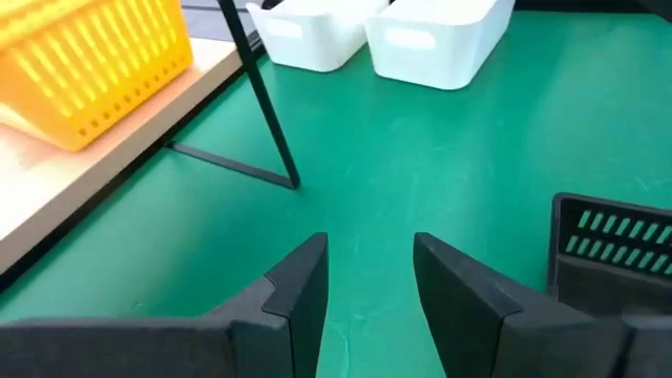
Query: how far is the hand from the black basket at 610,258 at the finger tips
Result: ~22.6 cm
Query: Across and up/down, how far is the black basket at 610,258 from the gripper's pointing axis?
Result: 18.3 cm to the right, 7.1 cm down
